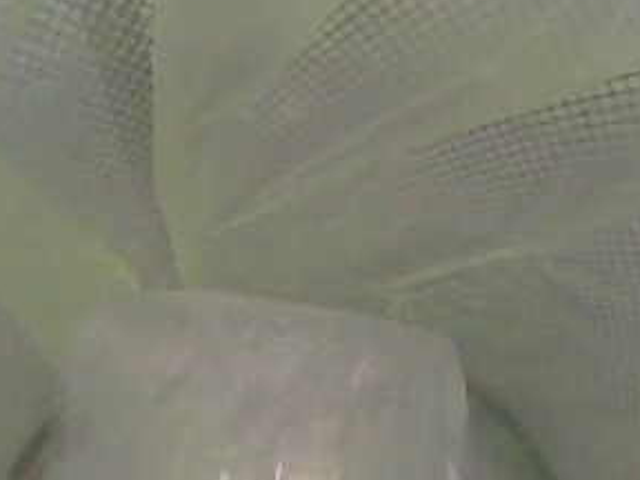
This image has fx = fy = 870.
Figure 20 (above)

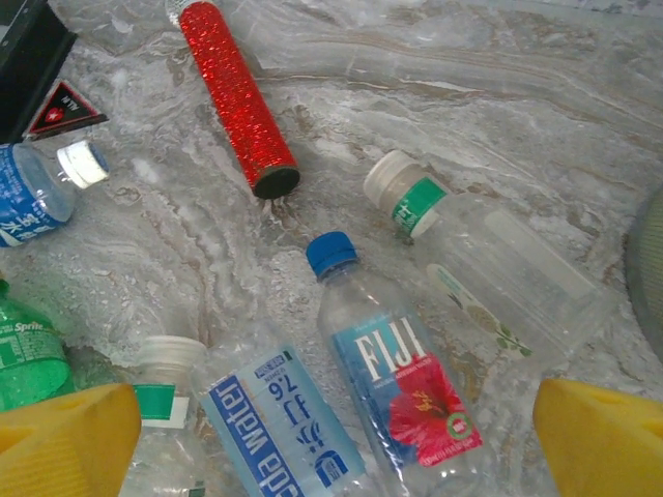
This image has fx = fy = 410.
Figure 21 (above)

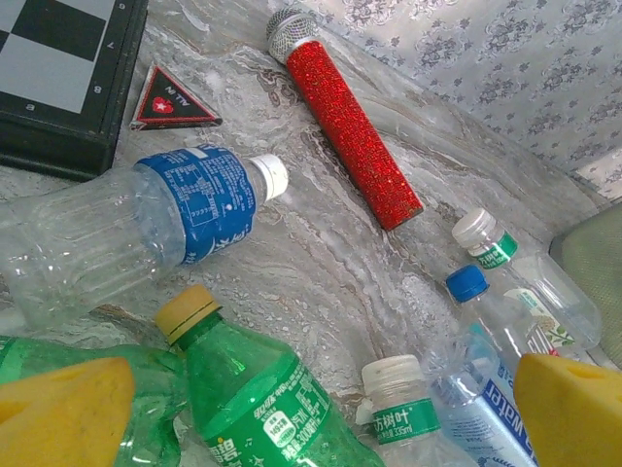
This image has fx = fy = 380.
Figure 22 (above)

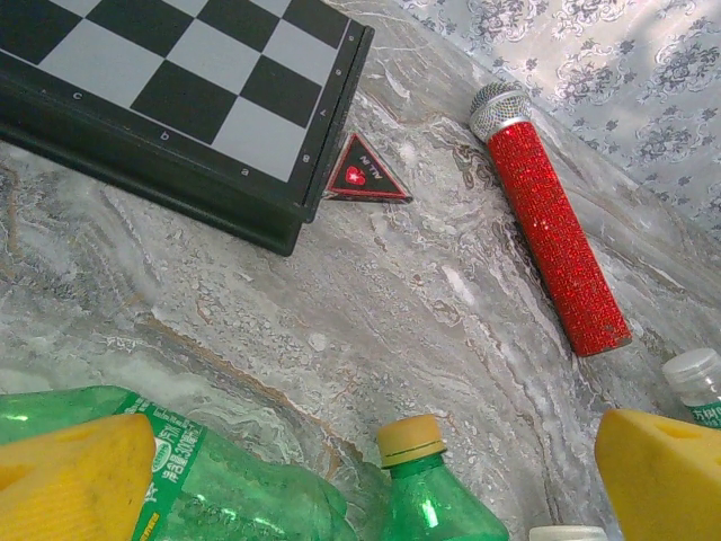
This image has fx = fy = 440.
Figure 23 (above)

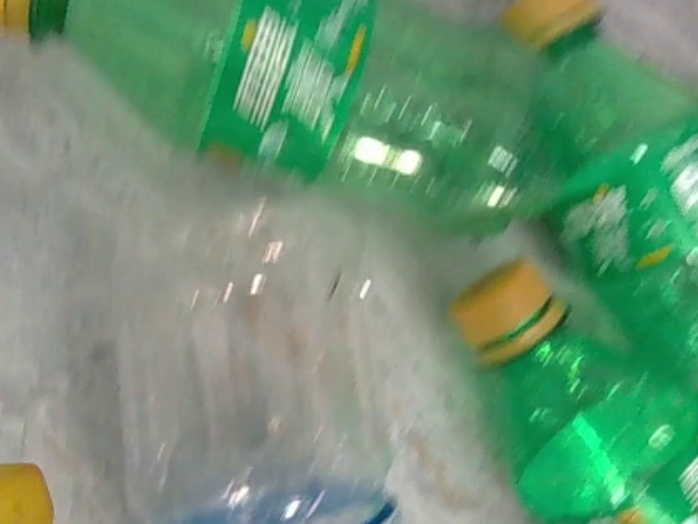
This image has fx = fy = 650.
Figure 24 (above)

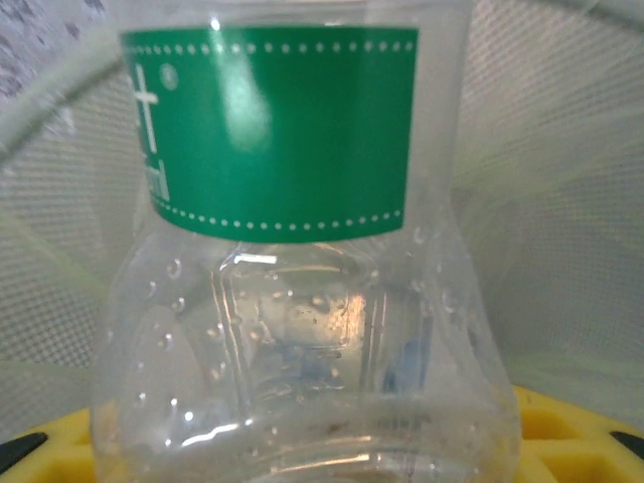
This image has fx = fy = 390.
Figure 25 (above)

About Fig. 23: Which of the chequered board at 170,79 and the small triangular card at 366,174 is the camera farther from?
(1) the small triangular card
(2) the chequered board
1
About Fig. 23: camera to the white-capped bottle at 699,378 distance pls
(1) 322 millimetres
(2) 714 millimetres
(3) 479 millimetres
1
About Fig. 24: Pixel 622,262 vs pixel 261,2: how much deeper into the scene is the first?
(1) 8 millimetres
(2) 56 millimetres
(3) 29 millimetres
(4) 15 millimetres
2
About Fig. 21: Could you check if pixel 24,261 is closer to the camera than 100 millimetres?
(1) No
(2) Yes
1
